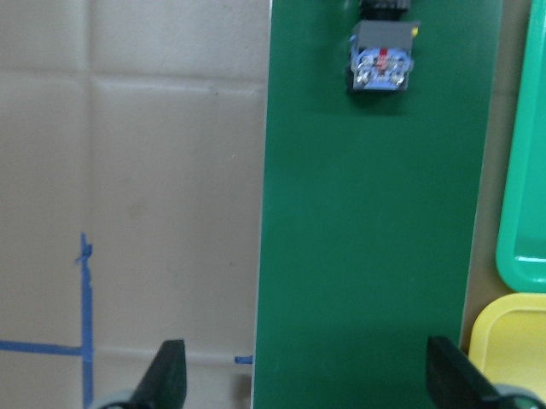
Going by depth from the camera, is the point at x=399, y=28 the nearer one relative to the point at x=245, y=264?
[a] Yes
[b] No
[a]
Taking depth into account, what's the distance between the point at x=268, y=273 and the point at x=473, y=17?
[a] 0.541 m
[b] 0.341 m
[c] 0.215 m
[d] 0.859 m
[c]
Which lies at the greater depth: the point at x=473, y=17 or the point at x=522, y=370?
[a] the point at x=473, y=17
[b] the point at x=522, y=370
[b]
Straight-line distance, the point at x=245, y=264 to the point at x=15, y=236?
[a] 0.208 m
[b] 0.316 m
[a]
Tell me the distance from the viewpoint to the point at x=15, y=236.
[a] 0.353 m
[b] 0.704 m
[a]
